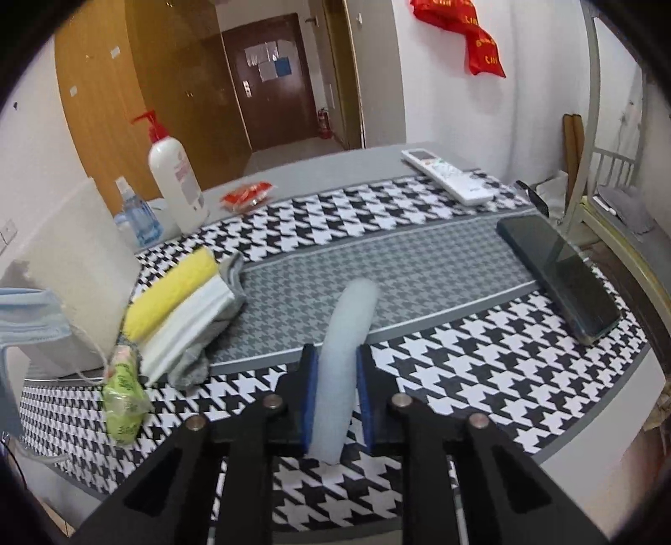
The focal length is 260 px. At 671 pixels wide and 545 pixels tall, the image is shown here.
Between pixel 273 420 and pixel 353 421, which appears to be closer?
pixel 273 420

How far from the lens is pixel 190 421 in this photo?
6.4cm

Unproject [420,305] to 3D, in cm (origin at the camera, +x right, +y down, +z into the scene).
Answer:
(6.5, 1.6, 19.2)

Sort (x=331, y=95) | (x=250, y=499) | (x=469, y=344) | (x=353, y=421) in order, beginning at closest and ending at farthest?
1. (x=250, y=499)
2. (x=353, y=421)
3. (x=469, y=344)
4. (x=331, y=95)

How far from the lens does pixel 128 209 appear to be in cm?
30.3

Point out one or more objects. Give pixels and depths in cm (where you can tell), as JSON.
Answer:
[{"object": "pump bottle", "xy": [176, 180], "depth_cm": 27.9}, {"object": "green packet", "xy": [122, 403]}, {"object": "houndstooth cloth", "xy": [461, 356], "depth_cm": 15.7}]

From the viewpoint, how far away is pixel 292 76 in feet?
8.626

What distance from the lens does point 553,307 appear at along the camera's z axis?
165mm

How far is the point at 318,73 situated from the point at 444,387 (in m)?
3.917

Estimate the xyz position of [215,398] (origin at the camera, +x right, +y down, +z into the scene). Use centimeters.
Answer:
(-8.8, 8.2, 16.1)

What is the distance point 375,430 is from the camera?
0.230 feet

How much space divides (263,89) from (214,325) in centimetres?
382.2

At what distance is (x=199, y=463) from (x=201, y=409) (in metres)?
0.128

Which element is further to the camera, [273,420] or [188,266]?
[188,266]

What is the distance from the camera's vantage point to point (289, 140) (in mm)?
3322

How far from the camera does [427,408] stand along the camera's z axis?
0.243 feet

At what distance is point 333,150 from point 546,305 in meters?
3.091

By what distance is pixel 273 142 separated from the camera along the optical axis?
129.53 inches
